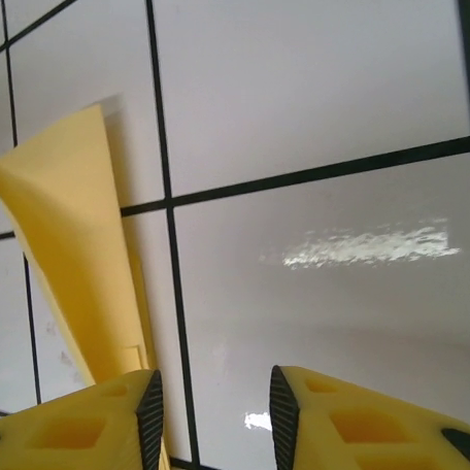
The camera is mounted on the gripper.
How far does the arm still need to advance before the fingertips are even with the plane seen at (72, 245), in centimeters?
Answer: Approx. 9.2cm.
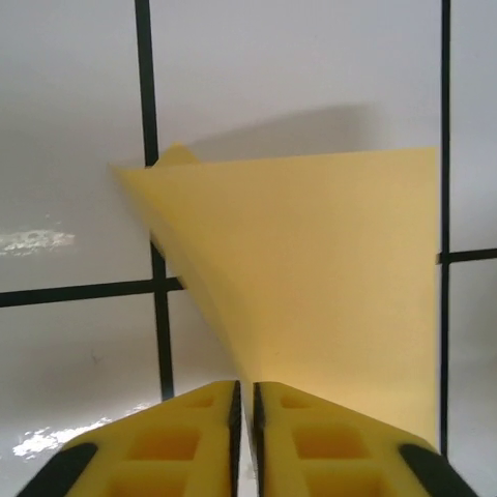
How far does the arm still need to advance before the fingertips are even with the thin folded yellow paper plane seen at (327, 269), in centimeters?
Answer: Approx. 4.5cm.
